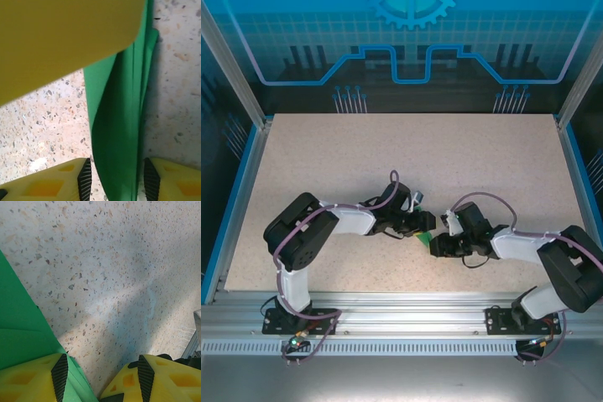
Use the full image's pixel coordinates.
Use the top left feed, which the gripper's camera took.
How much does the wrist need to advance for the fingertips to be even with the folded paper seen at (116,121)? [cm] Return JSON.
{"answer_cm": 1.1}
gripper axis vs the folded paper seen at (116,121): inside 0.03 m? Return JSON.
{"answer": true}
